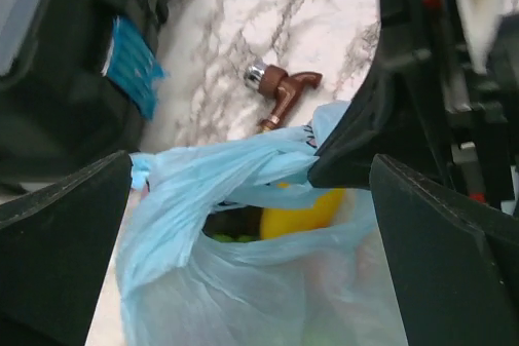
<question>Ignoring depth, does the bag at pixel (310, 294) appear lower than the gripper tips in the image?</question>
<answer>Yes.</answer>
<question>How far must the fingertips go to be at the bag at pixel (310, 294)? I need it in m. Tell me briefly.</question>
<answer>The gap between the jaw tips and the bag at pixel (310, 294) is about 0.164 m.</answer>
